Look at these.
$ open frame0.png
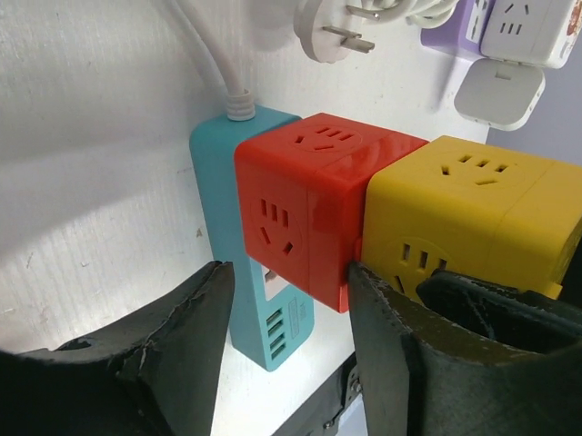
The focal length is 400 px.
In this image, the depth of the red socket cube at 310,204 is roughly 5.6 inches.
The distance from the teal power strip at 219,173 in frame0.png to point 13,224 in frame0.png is 3.1 inches.
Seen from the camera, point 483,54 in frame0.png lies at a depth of 13.2 inches.
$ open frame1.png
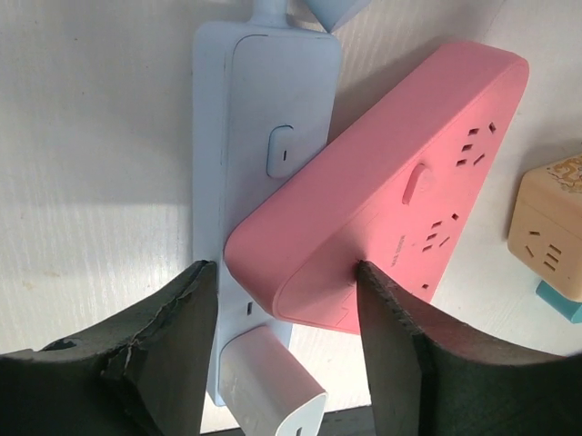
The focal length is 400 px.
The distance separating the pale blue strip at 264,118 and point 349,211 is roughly 1.5 inches.
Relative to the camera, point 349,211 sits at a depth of 4.9 inches.
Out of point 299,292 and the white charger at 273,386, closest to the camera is point 299,292.
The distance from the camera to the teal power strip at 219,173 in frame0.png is 6.9 inches.
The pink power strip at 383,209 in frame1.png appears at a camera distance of 5.2 inches.
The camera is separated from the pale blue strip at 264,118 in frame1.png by 4.8 inches.
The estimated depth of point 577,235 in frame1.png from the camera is 6.6 inches.
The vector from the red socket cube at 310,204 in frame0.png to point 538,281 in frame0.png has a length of 2.9 inches.
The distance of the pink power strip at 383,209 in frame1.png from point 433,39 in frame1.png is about 2.7 inches.
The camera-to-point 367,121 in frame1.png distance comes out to 5.6 inches.
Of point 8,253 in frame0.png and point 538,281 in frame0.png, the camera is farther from point 8,253 in frame0.png.
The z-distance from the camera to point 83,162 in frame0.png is 5.9 inches.
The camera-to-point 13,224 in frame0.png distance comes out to 5.4 inches.
